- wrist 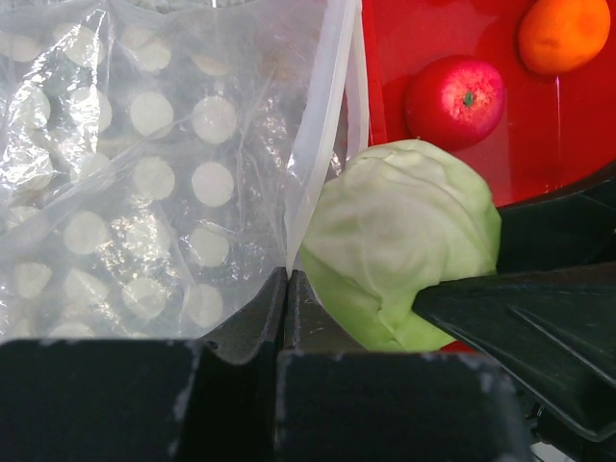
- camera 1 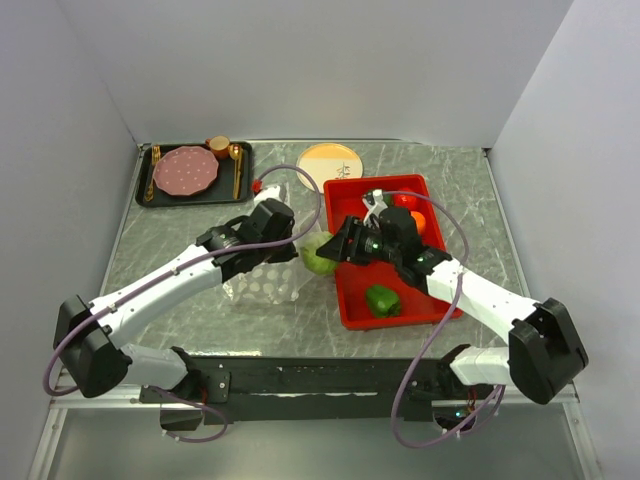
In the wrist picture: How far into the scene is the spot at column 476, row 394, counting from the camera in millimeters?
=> Approximately 31 mm.
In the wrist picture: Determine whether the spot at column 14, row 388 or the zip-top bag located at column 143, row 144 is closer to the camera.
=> The spot at column 14, row 388 is closer to the camera.
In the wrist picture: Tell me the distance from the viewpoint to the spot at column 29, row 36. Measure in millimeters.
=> 249 mm from the camera.
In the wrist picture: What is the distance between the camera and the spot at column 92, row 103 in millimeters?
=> It's 268 mm away.
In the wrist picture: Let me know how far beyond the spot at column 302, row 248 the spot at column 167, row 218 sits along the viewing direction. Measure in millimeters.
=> Estimated 130 mm.
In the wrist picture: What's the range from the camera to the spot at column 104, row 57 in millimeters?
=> Looks like 264 mm.
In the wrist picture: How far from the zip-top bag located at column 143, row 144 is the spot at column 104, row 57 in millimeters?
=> Straight line: 65 mm.
